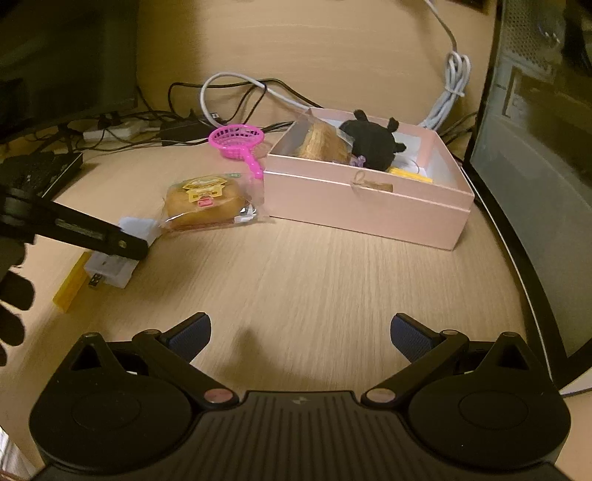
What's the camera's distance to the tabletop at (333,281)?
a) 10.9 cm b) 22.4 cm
b
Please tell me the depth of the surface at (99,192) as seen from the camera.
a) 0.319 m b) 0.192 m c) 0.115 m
a
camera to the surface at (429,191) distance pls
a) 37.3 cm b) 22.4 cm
b
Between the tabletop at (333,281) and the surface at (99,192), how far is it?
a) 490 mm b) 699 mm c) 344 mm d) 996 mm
c
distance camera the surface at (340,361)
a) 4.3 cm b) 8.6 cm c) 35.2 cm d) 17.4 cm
d
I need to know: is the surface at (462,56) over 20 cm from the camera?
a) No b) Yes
b
